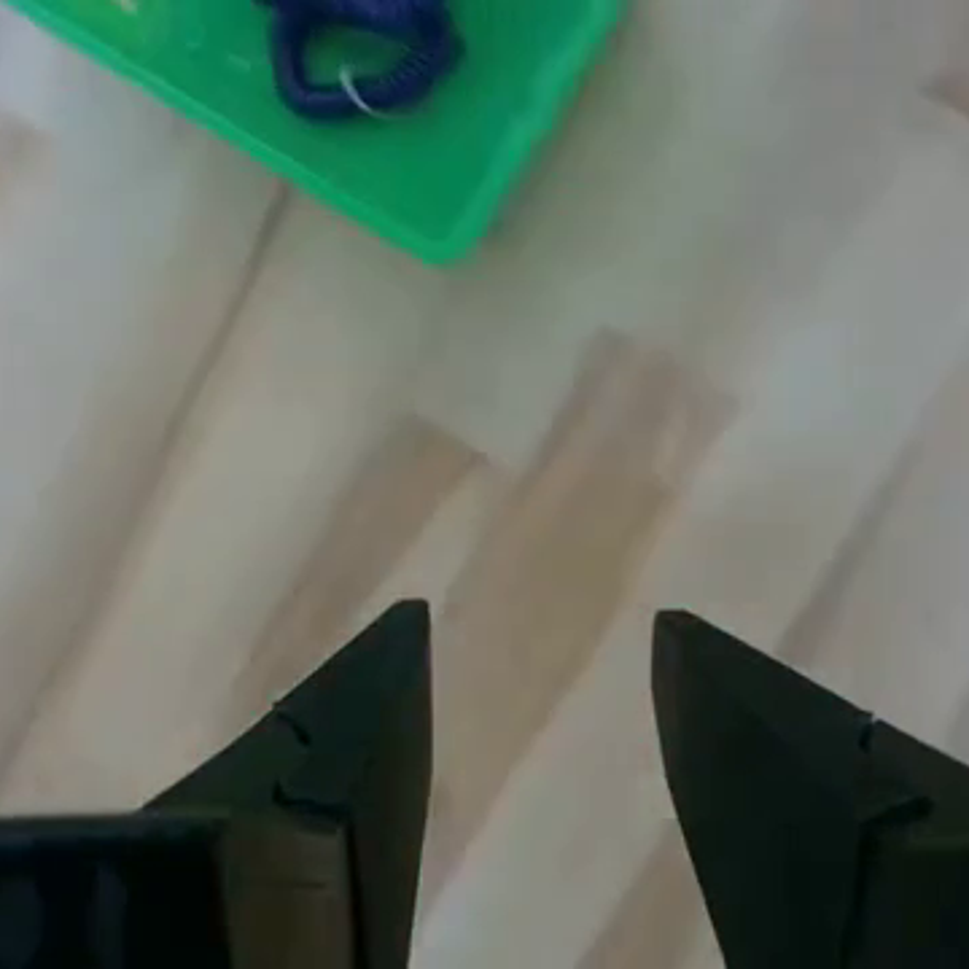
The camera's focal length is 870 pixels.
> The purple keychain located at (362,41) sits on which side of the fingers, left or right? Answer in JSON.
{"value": "left"}
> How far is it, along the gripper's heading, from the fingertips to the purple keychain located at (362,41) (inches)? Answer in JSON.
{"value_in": 7.6}
